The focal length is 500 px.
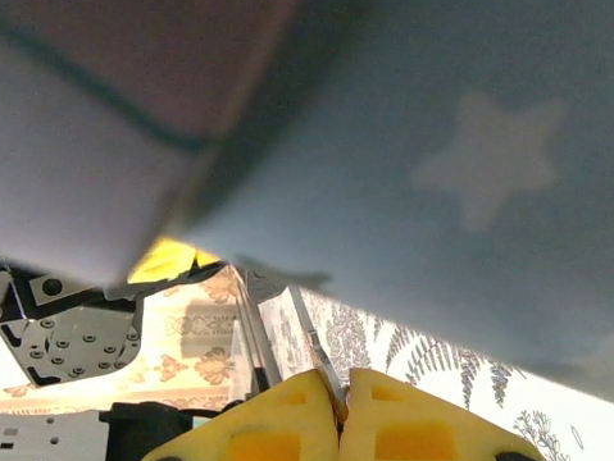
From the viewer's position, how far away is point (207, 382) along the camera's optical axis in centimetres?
79.1

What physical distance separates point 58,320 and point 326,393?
8.67 inches

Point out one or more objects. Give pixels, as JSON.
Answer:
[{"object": "thin metal key", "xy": [326, 365]}, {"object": "tin box", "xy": [456, 92]}]

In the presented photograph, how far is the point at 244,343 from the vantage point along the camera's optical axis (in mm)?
658

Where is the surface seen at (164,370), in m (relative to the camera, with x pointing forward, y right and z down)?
(0.765, -0.211, 0.208)

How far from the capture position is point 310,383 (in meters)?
0.085

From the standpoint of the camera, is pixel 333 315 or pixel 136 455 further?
pixel 136 455

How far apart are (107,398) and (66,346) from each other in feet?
1.769

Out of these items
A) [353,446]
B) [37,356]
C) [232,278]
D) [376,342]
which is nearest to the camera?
[353,446]

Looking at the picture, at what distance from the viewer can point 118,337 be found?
275 millimetres

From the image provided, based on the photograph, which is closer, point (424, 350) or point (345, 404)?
point (345, 404)

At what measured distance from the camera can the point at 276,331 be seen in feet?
1.567

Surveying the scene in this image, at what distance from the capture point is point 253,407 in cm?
7.9

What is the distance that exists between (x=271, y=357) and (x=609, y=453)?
40.0 centimetres

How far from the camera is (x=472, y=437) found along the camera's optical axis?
67 millimetres

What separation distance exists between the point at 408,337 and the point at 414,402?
142mm

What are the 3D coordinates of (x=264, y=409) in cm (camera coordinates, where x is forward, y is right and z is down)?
(7.8, -0.6, 2.7)

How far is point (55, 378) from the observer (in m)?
0.284
